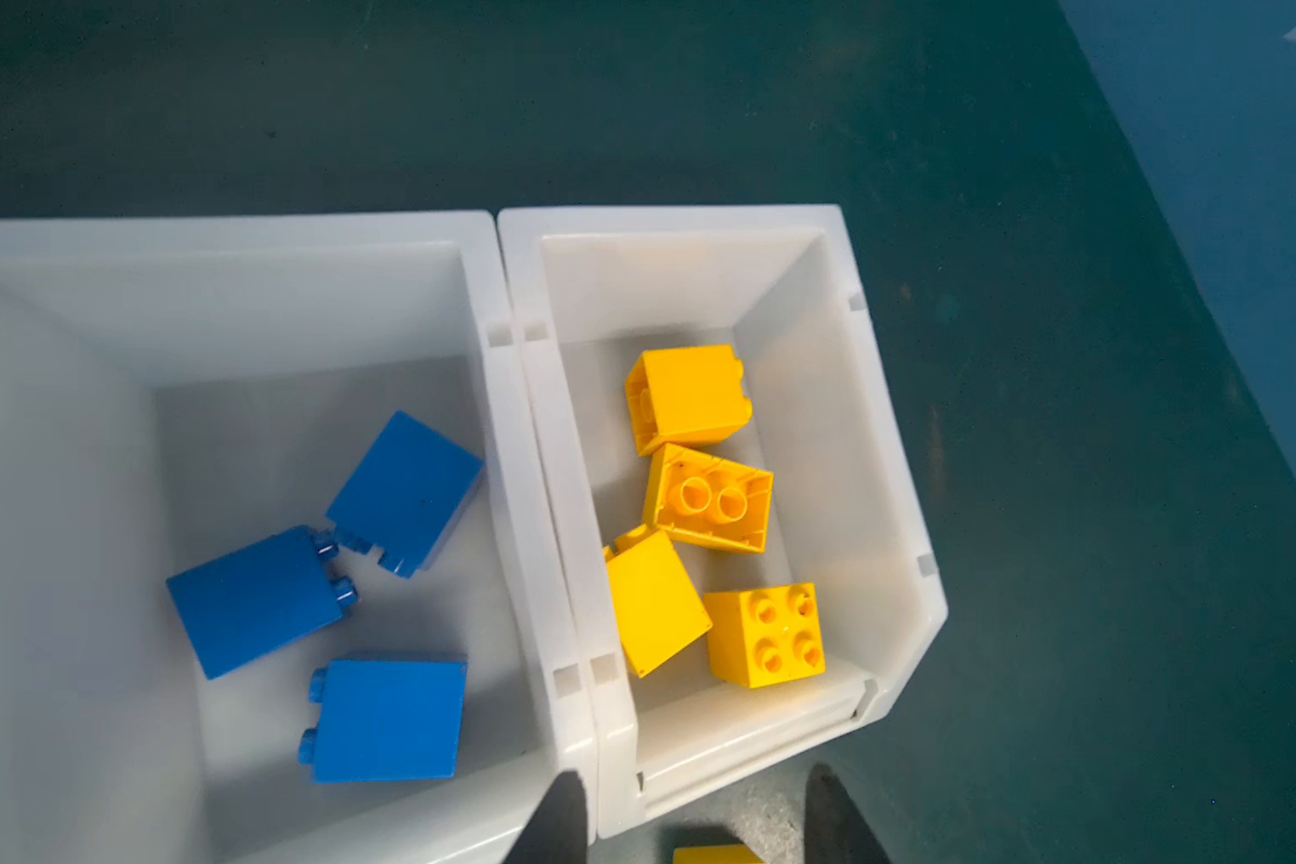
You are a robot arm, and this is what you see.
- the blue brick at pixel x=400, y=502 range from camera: 178 millimeters
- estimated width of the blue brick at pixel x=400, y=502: 33 millimeters
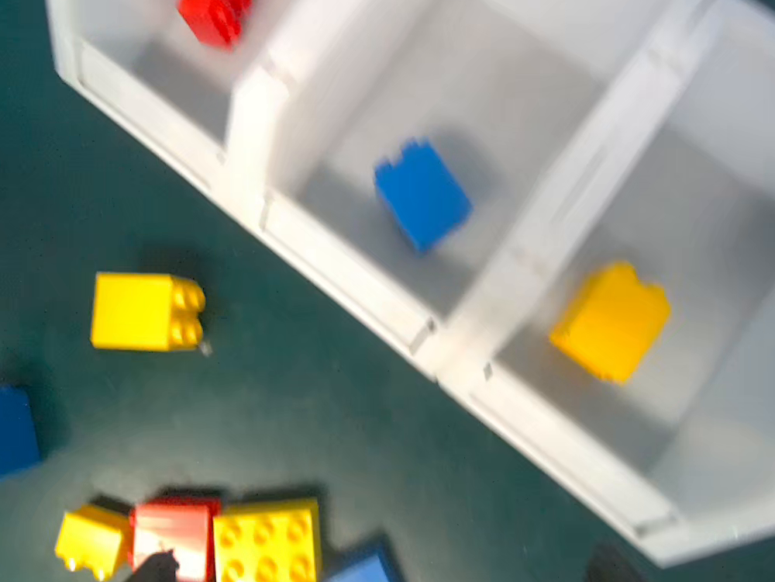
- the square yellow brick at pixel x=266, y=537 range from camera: 257 millimeters
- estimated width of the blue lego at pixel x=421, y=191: 33 millimeters
